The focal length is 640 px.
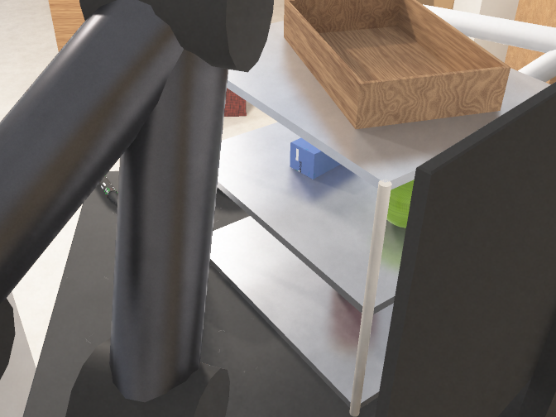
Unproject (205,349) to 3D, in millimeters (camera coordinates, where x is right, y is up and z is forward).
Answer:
(-94, -183, 826)

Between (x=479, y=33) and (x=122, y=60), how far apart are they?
86.3 cm

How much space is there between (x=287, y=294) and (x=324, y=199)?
16.3 cm

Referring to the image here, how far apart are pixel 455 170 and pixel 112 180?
0.934 metres

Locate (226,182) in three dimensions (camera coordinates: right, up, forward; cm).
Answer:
(-6.8, 3.4, 84.1)

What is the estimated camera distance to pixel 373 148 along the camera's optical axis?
608 millimetres

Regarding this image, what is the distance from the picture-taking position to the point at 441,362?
402 mm

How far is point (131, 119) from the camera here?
403 millimetres

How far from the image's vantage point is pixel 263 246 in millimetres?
980

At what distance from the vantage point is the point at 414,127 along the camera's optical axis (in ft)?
2.107

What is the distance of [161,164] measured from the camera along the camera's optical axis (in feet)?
1.392

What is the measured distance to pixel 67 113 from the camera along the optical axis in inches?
15.05

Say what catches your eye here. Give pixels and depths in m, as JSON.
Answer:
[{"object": "tray", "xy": [392, 54], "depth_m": 0.790}, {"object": "marker", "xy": [108, 189], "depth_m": 1.087}]

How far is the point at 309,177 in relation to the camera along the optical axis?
0.853 metres

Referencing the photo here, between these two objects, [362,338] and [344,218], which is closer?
[362,338]

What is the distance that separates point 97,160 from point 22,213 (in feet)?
0.178

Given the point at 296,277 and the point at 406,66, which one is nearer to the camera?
the point at 406,66
